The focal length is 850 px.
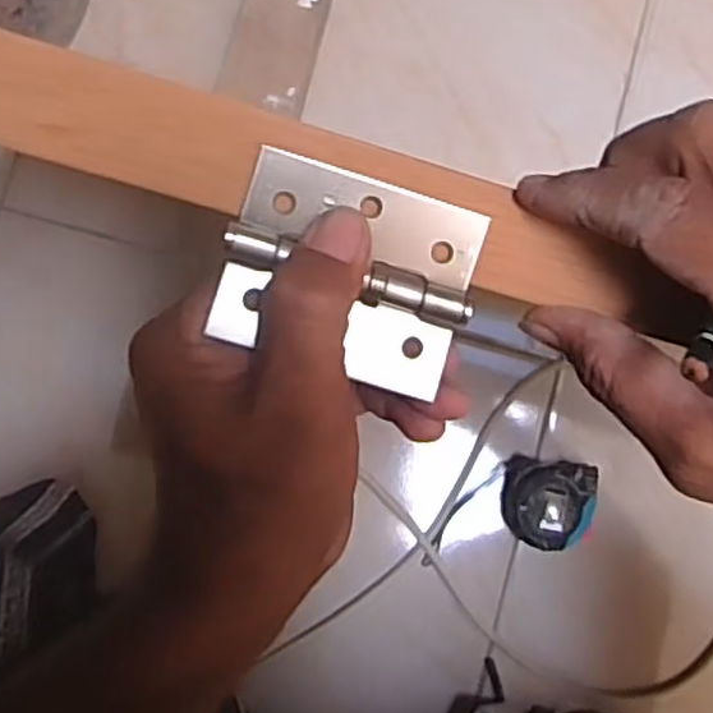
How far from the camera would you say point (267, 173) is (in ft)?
0.854

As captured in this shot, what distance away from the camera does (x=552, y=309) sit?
27.1 cm

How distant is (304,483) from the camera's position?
0.845ft

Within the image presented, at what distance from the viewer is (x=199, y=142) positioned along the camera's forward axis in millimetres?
260

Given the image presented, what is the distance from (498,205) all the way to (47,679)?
211 mm

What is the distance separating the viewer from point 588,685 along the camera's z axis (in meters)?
0.720

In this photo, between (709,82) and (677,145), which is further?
(709,82)

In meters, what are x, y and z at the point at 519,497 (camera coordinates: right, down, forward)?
(0.134, 0.112, 0.704)

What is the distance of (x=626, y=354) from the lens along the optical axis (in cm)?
25.7

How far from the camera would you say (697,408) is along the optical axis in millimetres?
243

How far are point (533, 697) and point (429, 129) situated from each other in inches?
19.02

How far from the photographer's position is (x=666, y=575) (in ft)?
2.403

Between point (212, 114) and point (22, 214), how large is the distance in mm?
538

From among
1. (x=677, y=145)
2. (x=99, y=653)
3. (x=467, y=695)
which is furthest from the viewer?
(x=467, y=695)

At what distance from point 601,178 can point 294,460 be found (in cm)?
12.1

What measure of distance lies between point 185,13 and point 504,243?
1.901ft

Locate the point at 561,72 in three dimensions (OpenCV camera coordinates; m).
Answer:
(0.189, -0.262, 0.752)

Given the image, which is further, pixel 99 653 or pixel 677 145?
pixel 99 653

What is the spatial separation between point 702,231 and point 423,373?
3.76 inches

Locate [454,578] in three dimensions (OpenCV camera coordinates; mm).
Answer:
(82, 178, 719)

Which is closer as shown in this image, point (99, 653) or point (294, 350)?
point (294, 350)

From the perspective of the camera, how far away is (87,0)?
0.744 m

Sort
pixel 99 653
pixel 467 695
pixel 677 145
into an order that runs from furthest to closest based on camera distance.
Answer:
pixel 467 695 → pixel 99 653 → pixel 677 145
